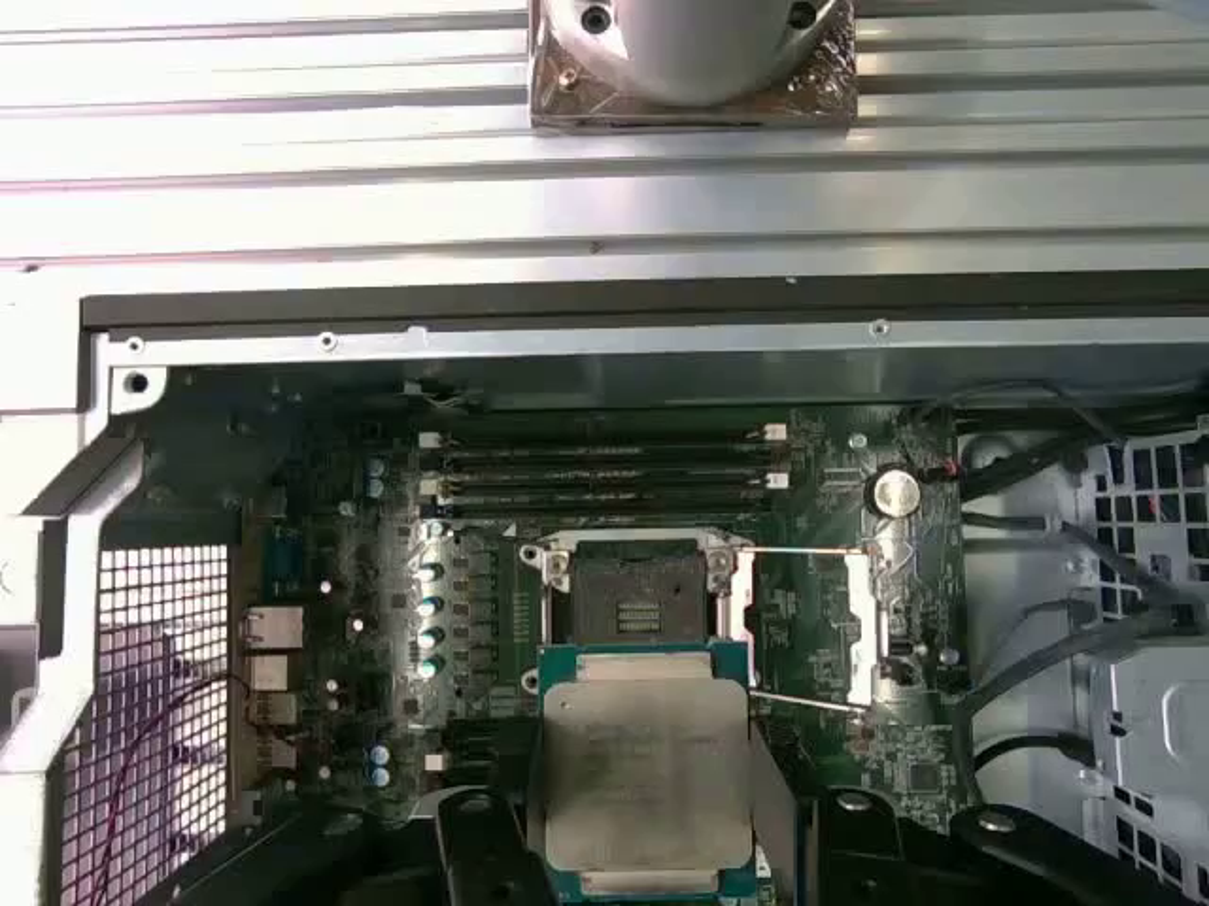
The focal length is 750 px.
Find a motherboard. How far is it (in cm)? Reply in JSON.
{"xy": [439, 542], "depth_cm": 33.2}
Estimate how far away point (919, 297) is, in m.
0.185
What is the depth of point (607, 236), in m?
0.364
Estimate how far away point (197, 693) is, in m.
0.273
